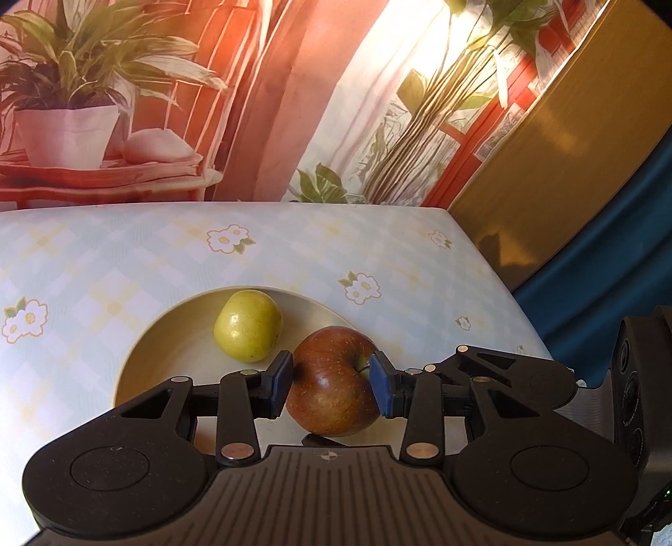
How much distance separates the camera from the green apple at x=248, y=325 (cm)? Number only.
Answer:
18.8
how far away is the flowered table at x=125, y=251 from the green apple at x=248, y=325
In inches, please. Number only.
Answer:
5.5
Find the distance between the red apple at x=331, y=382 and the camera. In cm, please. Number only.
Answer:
14.1
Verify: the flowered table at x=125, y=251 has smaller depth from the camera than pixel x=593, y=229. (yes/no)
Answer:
Yes.
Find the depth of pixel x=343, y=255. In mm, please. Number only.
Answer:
335
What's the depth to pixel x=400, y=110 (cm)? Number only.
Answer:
40.8
